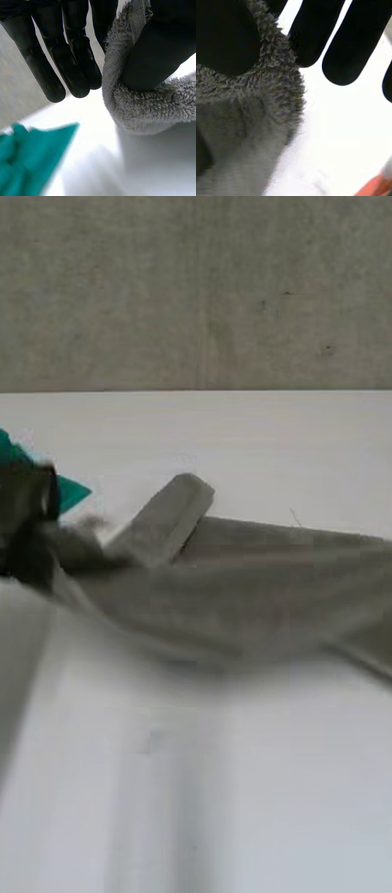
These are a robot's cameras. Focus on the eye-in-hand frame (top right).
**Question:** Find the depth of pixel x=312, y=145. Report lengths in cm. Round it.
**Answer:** 36 cm.

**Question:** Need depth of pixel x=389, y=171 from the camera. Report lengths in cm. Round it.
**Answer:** 44 cm.

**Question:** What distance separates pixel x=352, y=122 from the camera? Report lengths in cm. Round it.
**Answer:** 44 cm.

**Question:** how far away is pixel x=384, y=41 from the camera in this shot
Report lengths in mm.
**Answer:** 636 mm.

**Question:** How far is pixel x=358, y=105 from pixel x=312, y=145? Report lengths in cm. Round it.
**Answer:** 13 cm.

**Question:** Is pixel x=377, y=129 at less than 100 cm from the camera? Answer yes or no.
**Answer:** Yes.

